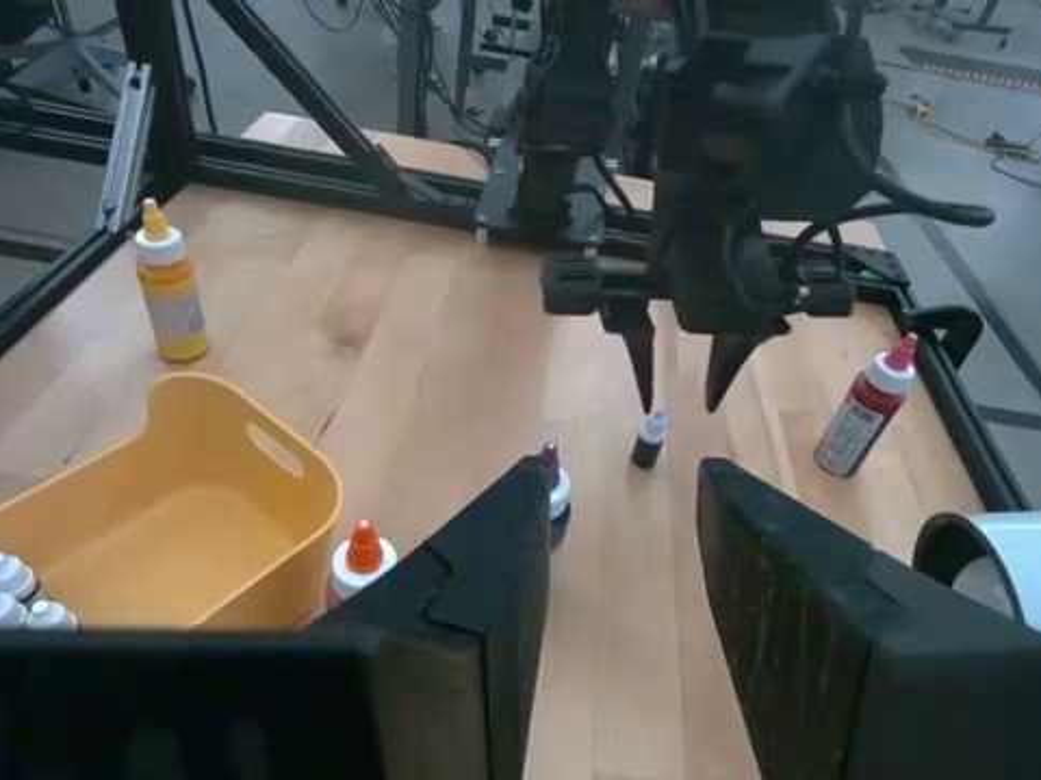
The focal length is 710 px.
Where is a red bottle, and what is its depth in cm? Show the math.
Pixel: (868, 412)
Opposite edges: (825, 471), (915, 336)
Size in pixels = √((915 − 825)² + (471 − 336)²) = 162 px
Actual size ≈ 11.7 cm
Depth = focal length × actual size ÷ size in pixels = 710 × 11.7 ÷ 162 = 51.3 cm
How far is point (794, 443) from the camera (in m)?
0.540
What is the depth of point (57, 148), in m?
0.686
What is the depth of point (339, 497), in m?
0.343
